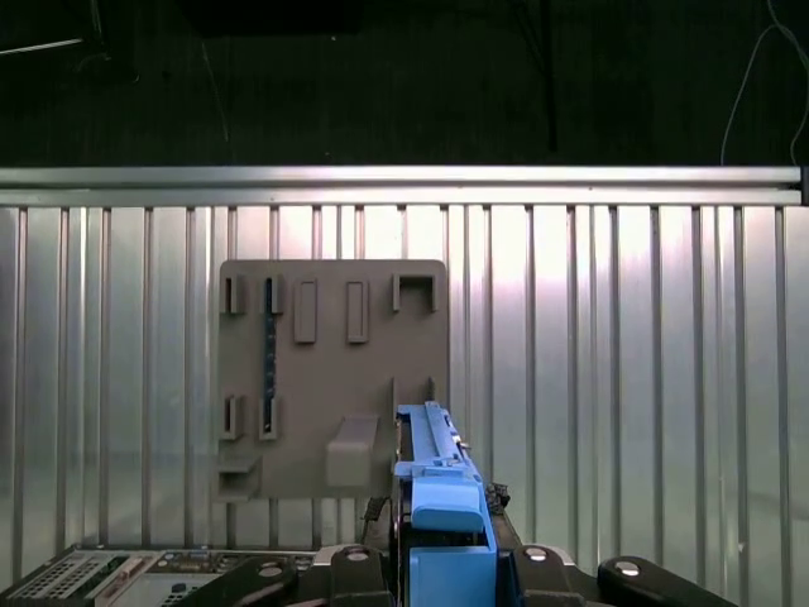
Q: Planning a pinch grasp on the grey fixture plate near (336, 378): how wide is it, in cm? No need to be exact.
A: 21 centimeters.
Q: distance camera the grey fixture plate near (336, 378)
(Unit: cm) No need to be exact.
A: 45 centimeters.
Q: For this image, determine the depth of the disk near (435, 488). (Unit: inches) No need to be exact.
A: 5 inches.
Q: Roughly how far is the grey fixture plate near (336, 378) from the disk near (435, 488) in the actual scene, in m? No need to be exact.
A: 0.33 meters.
